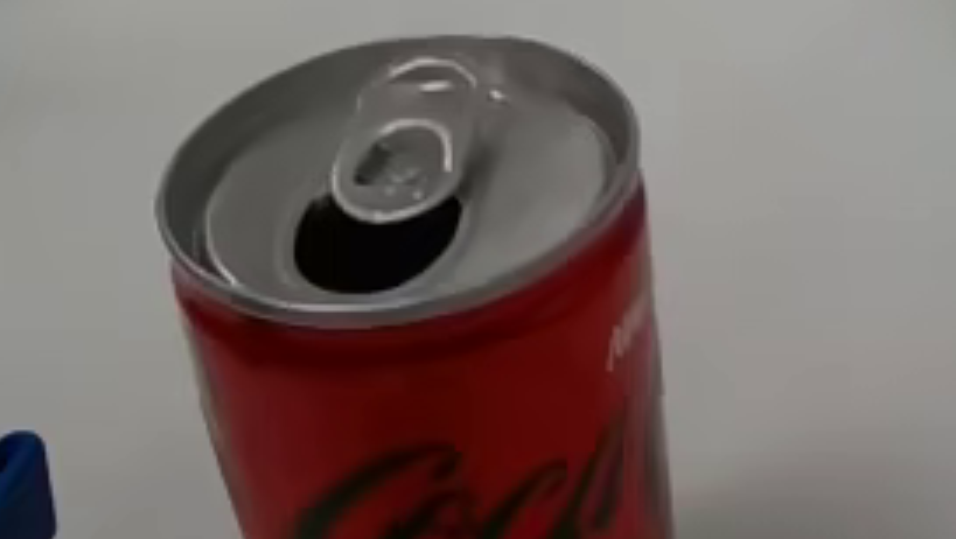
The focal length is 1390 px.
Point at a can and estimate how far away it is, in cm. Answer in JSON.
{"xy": [446, 481], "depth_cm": 14.0}
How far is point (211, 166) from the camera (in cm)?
15.6
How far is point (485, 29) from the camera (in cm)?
38.9
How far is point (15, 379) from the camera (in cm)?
27.9
